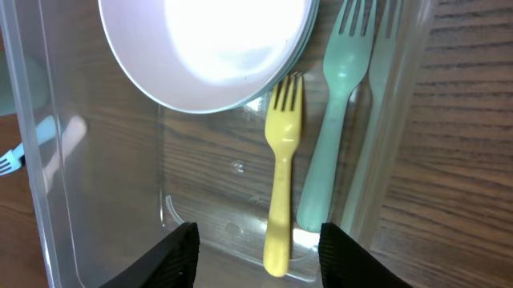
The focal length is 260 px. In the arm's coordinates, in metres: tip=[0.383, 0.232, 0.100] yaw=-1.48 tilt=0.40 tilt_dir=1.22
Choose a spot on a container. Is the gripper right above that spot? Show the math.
Container: pixel (157, 155)
Where the gripper would land: (306, 155)
Gap right in the picture ≈ -0.140 m
Gap up in the picture ≈ -0.018 m
Picture right, in the arm's axes = (cos(yaw), sin(yaw)) = (cos(-1.48), sin(-1.48)) = (0.091, -0.996)
Picture up, in the arm's axes = (-sin(yaw), cos(yaw)) = (0.996, 0.091)
Move = gap right × picture right + gap up × picture up = -0.140 × (0.091, -0.996) + (-0.018) × (0.996, 0.091) = (-0.031, 0.138) m
New position = tip + move = (0.383, 0.232) + (-0.031, 0.138) = (0.352, 0.370) m
Distance to move = √((-0.031)² + 0.138²) = 0.141 m
Lined up (within 0.02 m)? 0.141 ≥ 0.02, so no
